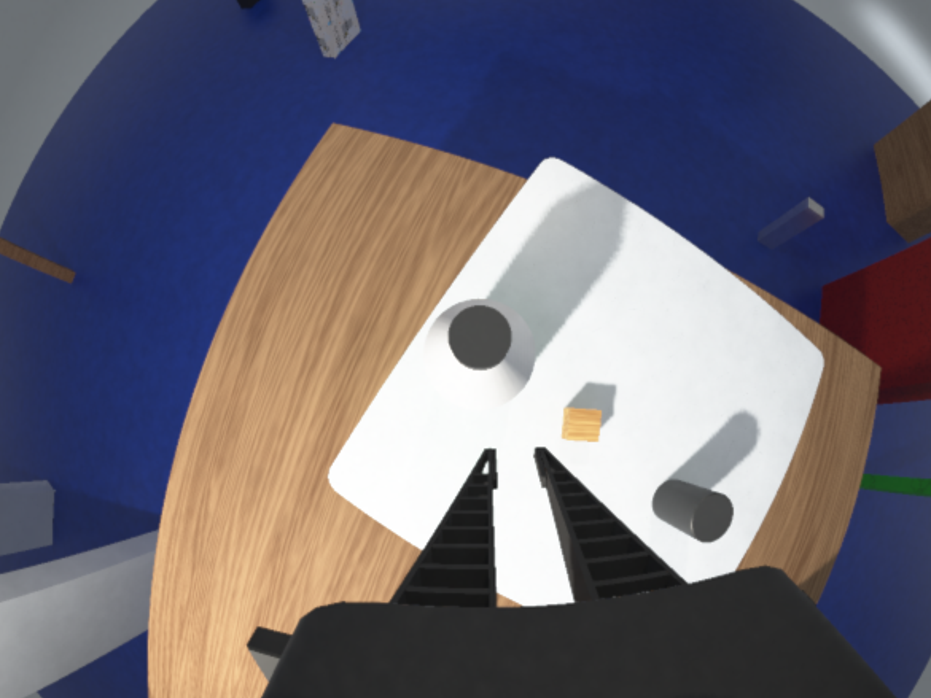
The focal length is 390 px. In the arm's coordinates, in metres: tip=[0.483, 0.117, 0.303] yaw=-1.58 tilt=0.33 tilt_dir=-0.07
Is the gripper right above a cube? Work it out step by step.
Cube: at (581, 425)
Where the gripper would land: (493, 425)
Gap right in the image ≈ 0.077 m
Gap up in the image ≈ 0.000 m
Image right, in the arm's axes = (cos(yaw), sin(yaw)) = (cos(-1.58), sin(-1.58)) = (-0.009, -1.000)
Image up, in the arm's axes = (-sin(yaw), cos(yaw)) = (1.000, -0.009)
Move = gap right · image right + gap up · image up = 0.077 · (-0.009, -1.000) + 0.000 · (1.000, -0.009) = (-0.001, -0.077) m
Target = tip + move = (0.483, 0.117) + (-0.001, -0.077) = (0.482, 0.040) m
Distance to move = √((-0.001)² + (-0.077)²) = 0.077 m
Lined up (within 0.02 m)? 0.077 ≥ 0.02, so no
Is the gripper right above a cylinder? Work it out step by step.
Cylinder: at (693, 509)
Where the gripper would land: (493, 425)
Gap right in the image ≈ 0.161 m
Gap up in the image ≈ -0.077 m
Image right, in the arm's axes = (cos(yaw), sin(yaw)) = (cos(-1.58), sin(-1.58)) = (-0.009, -1.000)
Image up, in the arm's axes = (-sin(yaw), cos(yaw)) = (1.000, -0.009)
Move = gap right · image right + gap up · image up = 0.161 · (-0.009, -1.000) + (-0.077) · (1.000, -0.009) = (-0.078, -0.160) m
Target = tip + move = (0.483, 0.117) + (-0.078, -0.160) = (0.405, -0.043) m
Distance to move = √((-0.078)² + (-0.160)²) = 0.178 m
Lined up (within 0.02 m)? 0.178 ≥ 0.02, so no
